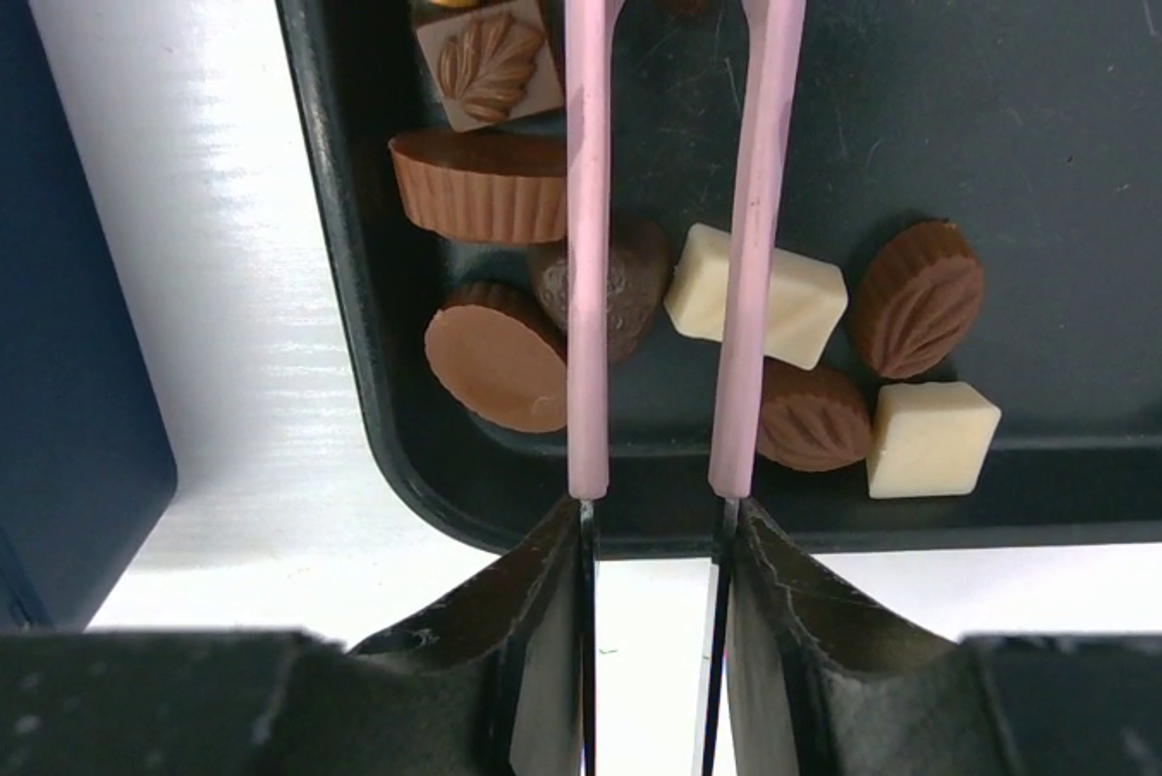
Before I do anything, I need to know how wide the chocolate at pixel <918, 293> is.
The span of the chocolate at pixel <918, 293> from edge to edge is 3.1 cm.

What is the direct line distance between the chocolate at pixel <918, 293> and the dark tray at pixel <1147, 145>?
Measured in 3D, the distance from the chocolate at pixel <918, 293> to the dark tray at pixel <1147, 145> is 6.0 cm.

